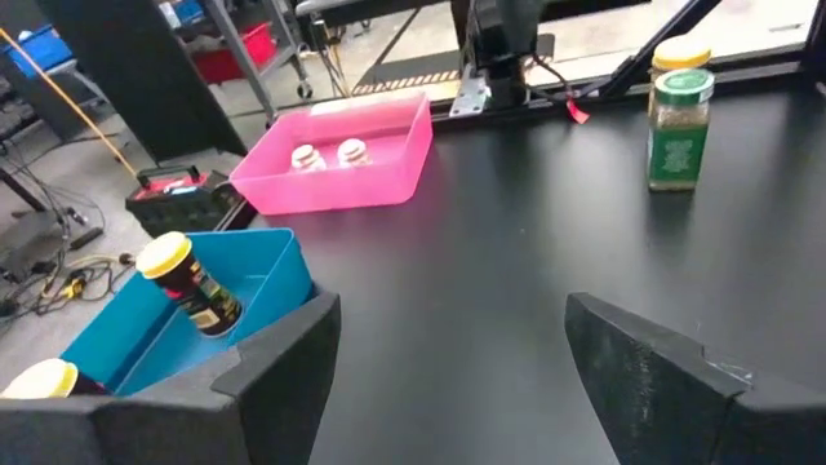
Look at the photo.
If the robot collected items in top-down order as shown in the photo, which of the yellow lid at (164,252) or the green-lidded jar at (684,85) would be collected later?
the yellow lid
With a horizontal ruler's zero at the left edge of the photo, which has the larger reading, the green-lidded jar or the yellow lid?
the green-lidded jar
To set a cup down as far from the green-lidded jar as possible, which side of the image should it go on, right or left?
left
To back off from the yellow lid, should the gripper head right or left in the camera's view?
right
